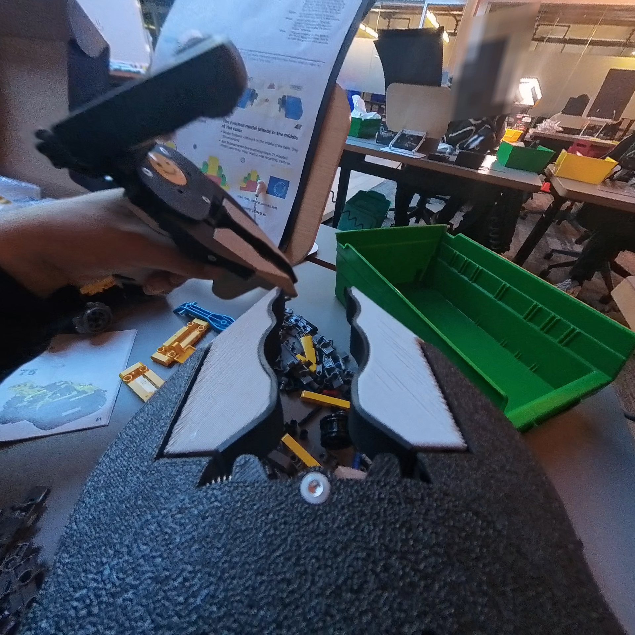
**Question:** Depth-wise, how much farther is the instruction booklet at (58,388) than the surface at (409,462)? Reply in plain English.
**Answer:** The range offset of the instruction booklet at (58,388) beyond the surface at (409,462) is 20 centimetres.

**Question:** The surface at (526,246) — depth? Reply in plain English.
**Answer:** Measured from the camera, the surface at (526,246) is 163 centimetres away.

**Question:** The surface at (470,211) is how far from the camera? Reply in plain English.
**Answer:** Along the camera's viewing axis, the surface at (470,211) is 190 centimetres out.

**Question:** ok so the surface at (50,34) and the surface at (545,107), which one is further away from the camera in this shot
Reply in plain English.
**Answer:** When the surface at (50,34) and the surface at (545,107) are compared by camera distance, the farther is the surface at (545,107).

